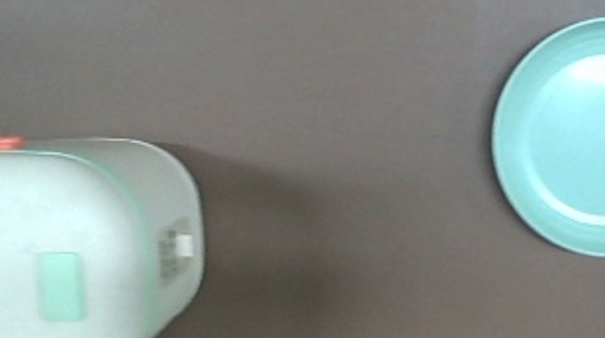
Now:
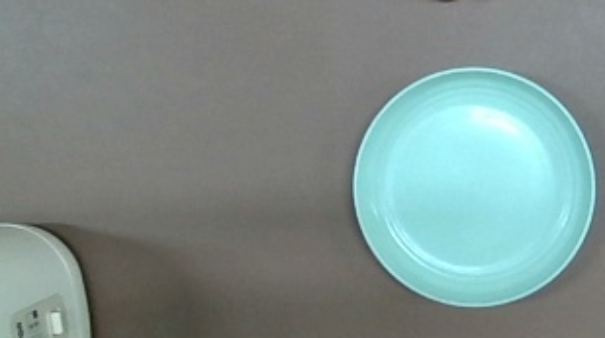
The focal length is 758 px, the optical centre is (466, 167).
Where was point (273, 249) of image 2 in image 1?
[397, 185]
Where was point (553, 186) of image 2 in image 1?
out of view
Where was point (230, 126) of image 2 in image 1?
[364, 56]
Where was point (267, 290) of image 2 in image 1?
[387, 226]
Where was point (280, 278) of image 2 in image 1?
[403, 215]
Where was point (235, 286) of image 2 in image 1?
[355, 220]
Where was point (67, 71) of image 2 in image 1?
out of view
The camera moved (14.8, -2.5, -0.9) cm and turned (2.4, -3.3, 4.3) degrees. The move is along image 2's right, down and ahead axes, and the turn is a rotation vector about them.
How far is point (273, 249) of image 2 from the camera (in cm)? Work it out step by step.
Match in image 1: (397, 185)
Lens distortion: small
With the camera's turn undone = (397, 185) rotated by (-2.4, 3.3, -4.3) degrees = (443, 220)
Shift in x = 443 - 273 = 170 px
Pixels from centre = 443 - 466 = -23 px
Depth = (focal length × move right - pixels from centre × move ahead) / shift = (758 × 14.8 - (-23) × (-0.9)) / 170 = (11218.4 - 20.7) / 170 = 11197.7 / 170 = 65.9 cm
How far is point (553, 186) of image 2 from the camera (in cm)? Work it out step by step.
Match in image 1: out of view, so can't triangulate
Depth by eye ≈ 62.7 cm
